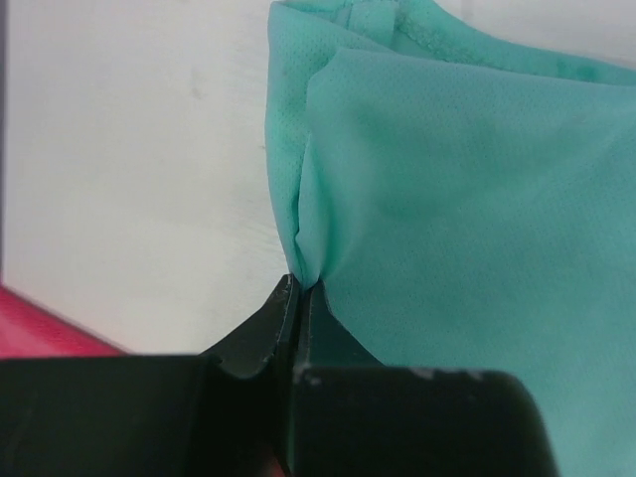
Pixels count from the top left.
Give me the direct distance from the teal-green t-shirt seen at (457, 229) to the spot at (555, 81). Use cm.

About 5.6 centimetres

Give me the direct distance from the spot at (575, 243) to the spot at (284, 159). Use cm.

About 10.9 centimetres

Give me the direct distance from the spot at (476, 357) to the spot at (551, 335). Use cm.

About 2.8 centimetres

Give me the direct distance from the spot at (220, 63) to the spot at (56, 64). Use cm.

About 8.5 centimetres

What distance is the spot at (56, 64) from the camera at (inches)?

About 7.1 inches

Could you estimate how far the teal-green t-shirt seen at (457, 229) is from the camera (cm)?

About 14.4 centimetres

